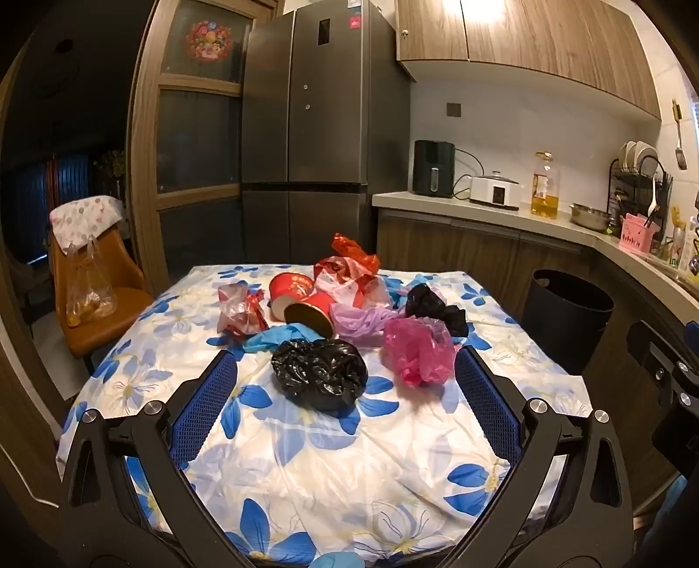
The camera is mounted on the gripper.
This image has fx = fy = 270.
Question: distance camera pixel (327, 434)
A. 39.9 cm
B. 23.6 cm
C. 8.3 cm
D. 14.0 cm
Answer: B.

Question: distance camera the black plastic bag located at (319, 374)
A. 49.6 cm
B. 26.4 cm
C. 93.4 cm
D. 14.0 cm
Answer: B.

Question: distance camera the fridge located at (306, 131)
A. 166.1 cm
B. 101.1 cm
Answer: B.

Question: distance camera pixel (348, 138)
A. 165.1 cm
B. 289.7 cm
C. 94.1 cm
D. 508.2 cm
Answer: C.

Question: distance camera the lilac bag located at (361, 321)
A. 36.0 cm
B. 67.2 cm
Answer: A.

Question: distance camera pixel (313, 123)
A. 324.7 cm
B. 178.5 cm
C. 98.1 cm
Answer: C.

